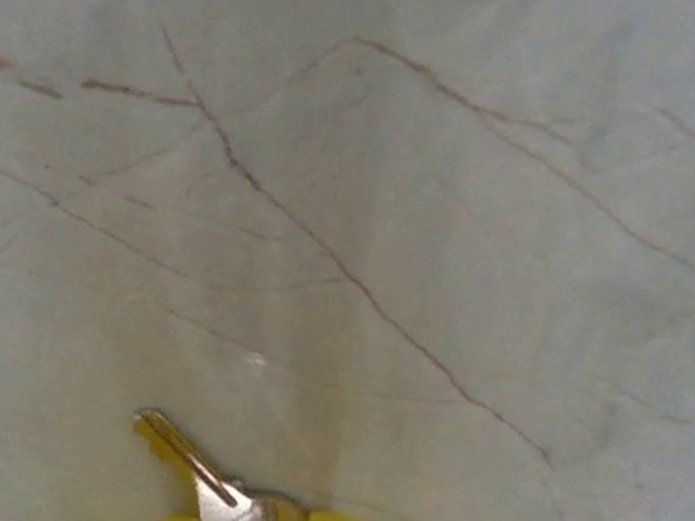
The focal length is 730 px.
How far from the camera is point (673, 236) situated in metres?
0.077

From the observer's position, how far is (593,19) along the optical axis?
0.065m

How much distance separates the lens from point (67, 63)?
0.060m

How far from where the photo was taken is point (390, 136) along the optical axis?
0.067 m

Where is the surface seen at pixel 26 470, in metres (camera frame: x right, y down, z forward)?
(-0.037, 0.025, 0.080)

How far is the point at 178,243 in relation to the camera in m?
0.069

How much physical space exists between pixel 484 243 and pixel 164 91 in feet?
0.112

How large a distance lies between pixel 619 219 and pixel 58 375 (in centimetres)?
6.0

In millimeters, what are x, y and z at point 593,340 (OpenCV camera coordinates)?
(26, 9, 82)

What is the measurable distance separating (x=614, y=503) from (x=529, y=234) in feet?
0.138

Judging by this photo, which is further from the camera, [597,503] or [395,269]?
[597,503]

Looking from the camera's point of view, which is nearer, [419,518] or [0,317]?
[0,317]

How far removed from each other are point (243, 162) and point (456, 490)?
0.050 m

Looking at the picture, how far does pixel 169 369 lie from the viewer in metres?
0.076

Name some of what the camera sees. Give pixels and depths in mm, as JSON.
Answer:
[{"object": "key", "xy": [197, 477], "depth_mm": 83}]

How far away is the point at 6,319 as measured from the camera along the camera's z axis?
70mm

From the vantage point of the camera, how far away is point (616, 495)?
9.5 cm

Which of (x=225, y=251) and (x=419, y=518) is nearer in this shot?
(x=225, y=251)
